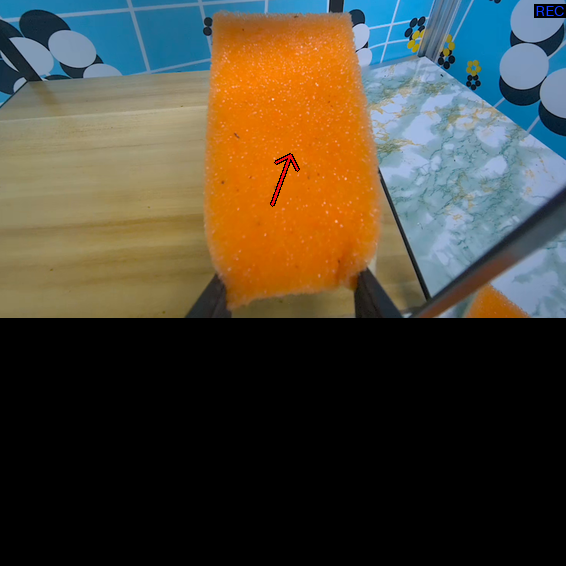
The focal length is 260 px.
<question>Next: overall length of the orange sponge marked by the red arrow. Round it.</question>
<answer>about 11 cm</answer>
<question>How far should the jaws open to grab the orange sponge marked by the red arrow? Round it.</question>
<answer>about 7 cm</answer>
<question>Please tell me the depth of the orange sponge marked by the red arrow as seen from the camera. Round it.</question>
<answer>about 10 cm</answer>
